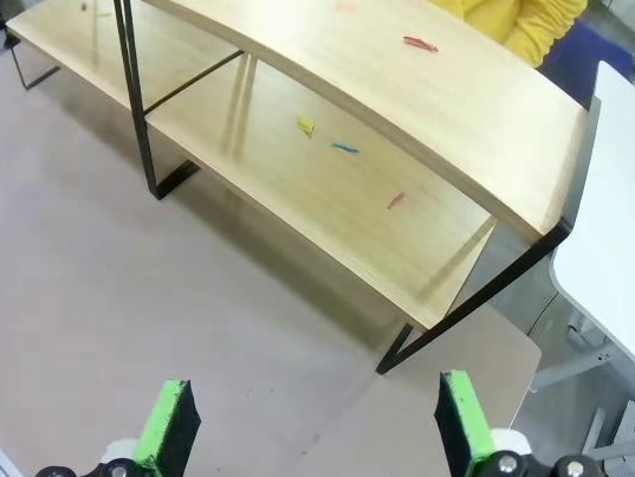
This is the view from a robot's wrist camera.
Q: Could you estimate how far point (x=33, y=175) is from the camera in cm? Use a full sentence.
A: Point (x=33, y=175) lies at roughly 57.8 centimetres from the camera.
Q: Looking from the camera, how much further away is point (x=598, y=240) than point (x=67, y=66) in cm? Use a full sentence.
A: The front-to-back separation from point (x=67, y=66) back to point (x=598, y=240) is 25.4 centimetres.
Q: Measured from the camera, is point (x=503, y=296) farther than point (x=418, y=10)? (yes/no)
A: yes
Q: From this vantage point, how far off is point (x=352, y=163) in cm? Use a full sentence.
A: The estimated depth of point (x=352, y=163) from the camera is 48.3 centimetres.
